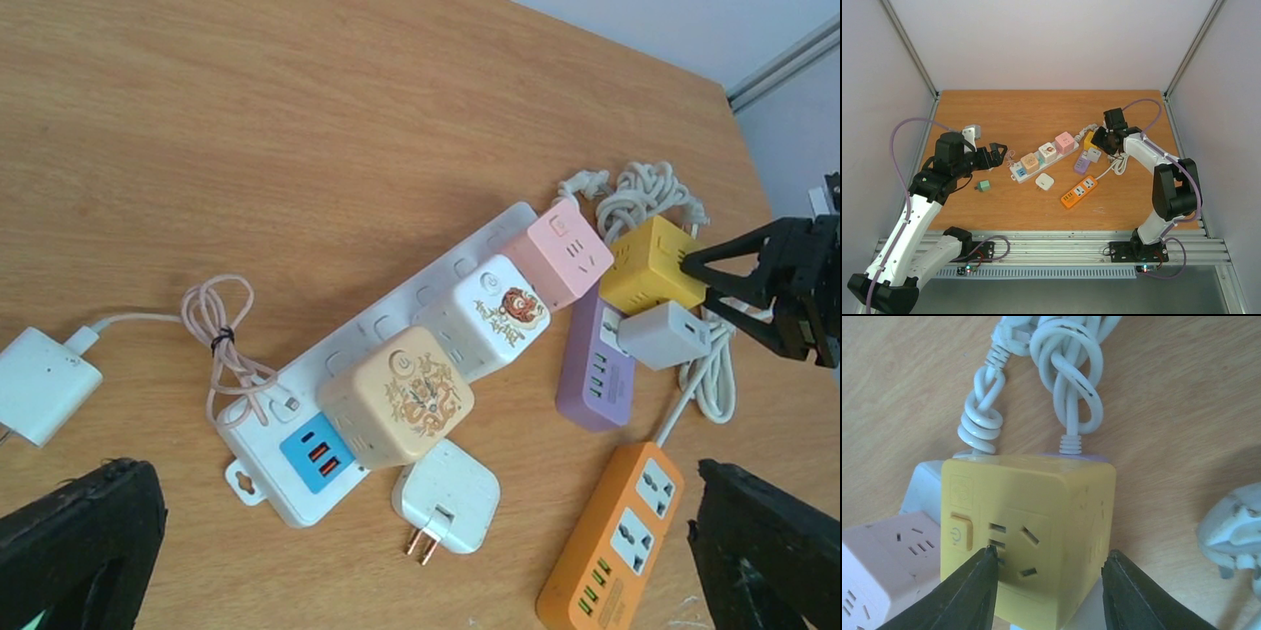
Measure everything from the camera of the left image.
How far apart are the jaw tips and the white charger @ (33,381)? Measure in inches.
9.7 inches
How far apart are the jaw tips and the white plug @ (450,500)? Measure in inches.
11.0 inches
